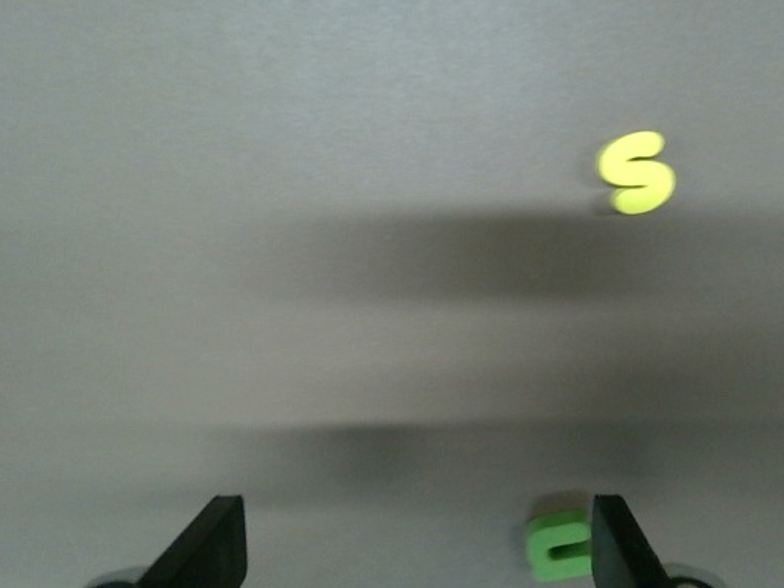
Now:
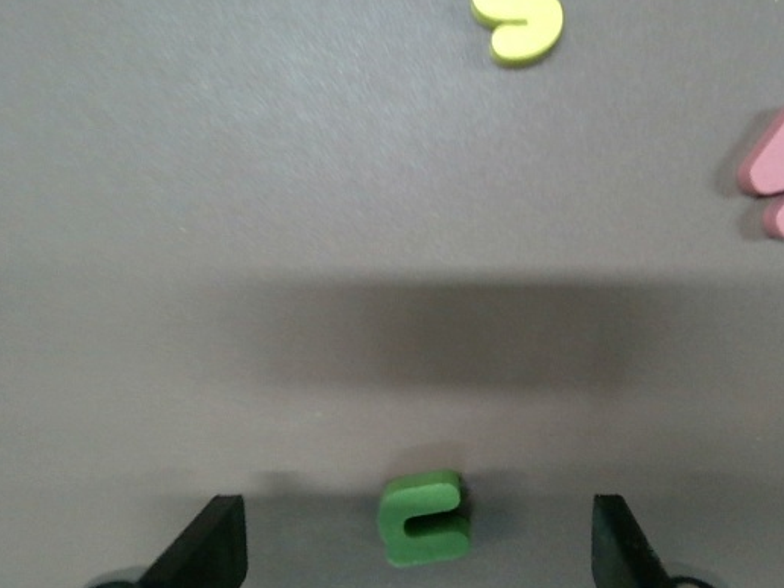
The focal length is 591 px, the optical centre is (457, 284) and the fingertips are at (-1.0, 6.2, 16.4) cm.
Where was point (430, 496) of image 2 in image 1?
[568, 531]
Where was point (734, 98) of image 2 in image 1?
out of view
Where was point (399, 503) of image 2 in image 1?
[544, 537]
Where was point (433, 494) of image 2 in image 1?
[570, 530]
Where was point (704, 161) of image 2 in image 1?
[781, 277]
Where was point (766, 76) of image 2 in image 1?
out of view
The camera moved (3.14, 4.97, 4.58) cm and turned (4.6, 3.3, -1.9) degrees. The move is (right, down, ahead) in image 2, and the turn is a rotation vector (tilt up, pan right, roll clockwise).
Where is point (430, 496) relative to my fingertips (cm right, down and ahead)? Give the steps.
Match in image 1: (568, 531)
Lens distortion: small
Without the rotation = (568, 531) rotated by (-4.6, -3.3, 1.9) degrees = (527, 589)
Parallax in x = 527 - 430 = 97 px
Pixels from centre = 527 - 457 = 70 px
Depth = (focal length * move right - pixels from centre * move ahead) / parallax = (591 * 3.14 - 70 * 4.58) / 97 = (1855.74 - 320.6) / 97 = 1535.14 / 97 = 15.8 cm
Right of the camera = (x - centre x) * depth / focal length = (430 - 457) * 15.8 / 591 = -0.7 cm
Down from the camera = (y - centre y) * depth / focal length = (496 - 284) * 15.8 / 591 = 5.7 cm
From the fingertips = (right, down, depth) - fingertips = (-0.7, 5.7, 15.8) - (-1.0, 6.2, 16.4) = (0.3, -0.5, -0.6) cm
Between the fingers? yes
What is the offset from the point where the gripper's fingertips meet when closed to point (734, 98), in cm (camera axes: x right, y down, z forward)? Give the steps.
Match in image 1: out of view, so can't triangulate
Depth ≈ 15.2 cm
Right of the camera = (x - centre x) * depth / focal length = (734 - 457) * 15.2 / 591 = 7.1 cm
Down from the camera = (y - centre y) * depth / focal length = (98 - 284) * 15.2 / 591 = -4.8 cm
From the fingertips = (right, down, depth) - fingertips = (7.1, -4.8, 15.2) - (-1.0, 6.2, 16.4) = (8.1, -11.0, -1.2) cm
Between the fingers? no
